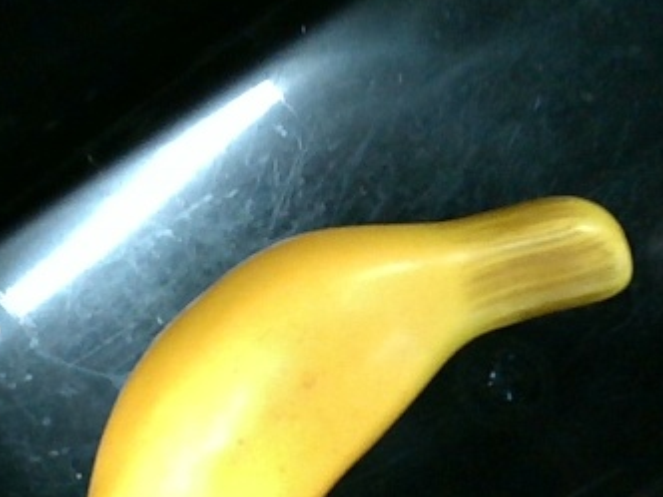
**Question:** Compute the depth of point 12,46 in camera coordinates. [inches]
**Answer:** Close to 4.9 inches.

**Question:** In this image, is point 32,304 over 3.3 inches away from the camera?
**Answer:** Yes

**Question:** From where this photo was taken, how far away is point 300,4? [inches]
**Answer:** Approximately 7.7 inches.

